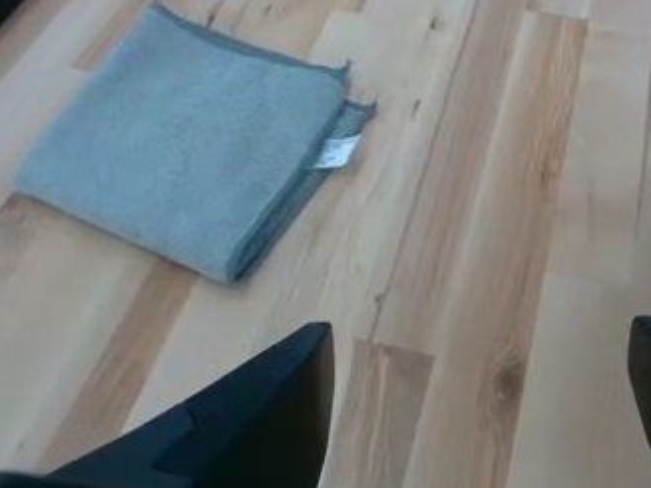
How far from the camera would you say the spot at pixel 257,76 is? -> Around 41.3 centimetres
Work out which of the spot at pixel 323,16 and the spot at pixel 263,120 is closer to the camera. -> The spot at pixel 263,120
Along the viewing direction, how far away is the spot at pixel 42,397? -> Around 33.5 centimetres
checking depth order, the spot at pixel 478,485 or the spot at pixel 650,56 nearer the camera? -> The spot at pixel 478,485
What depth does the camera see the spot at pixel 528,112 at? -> Around 38.6 centimetres
